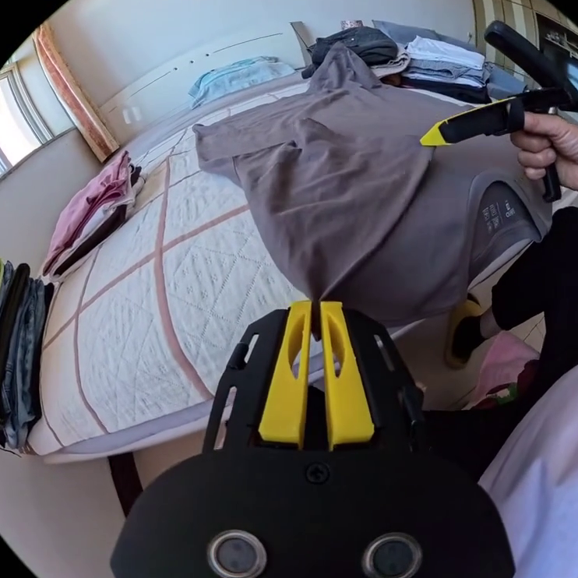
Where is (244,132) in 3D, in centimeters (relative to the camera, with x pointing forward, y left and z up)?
(46.1, 11.5, 38.7)

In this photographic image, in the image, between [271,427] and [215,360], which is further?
[215,360]

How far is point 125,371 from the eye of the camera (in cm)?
21.0

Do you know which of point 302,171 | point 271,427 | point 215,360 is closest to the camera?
point 271,427

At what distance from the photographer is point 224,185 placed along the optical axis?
310mm

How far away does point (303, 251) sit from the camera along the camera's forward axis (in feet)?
0.682

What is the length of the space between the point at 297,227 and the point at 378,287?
104 millimetres

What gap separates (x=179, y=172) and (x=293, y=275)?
16.47 inches

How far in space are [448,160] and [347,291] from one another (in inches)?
10.11

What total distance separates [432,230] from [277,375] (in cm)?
23.4

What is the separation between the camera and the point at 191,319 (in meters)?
0.215

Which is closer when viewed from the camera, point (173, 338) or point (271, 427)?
point (271, 427)

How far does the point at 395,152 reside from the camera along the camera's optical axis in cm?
25.4

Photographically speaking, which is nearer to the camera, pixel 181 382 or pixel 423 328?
pixel 181 382

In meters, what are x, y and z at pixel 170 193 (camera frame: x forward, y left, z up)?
(0.368, 0.227, 0.184)

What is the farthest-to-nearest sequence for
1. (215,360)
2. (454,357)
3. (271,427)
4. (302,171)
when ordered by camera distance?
(454,357) > (302,171) > (215,360) > (271,427)

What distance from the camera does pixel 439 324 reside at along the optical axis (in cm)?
70.7

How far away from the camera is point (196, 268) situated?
0.237m

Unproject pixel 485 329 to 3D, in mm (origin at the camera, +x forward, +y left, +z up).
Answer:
(490, -601, -115)

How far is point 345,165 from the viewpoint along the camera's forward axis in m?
0.252

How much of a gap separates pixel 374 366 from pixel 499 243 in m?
0.333

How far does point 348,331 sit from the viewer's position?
3.85 inches

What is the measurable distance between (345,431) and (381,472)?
0.019 m
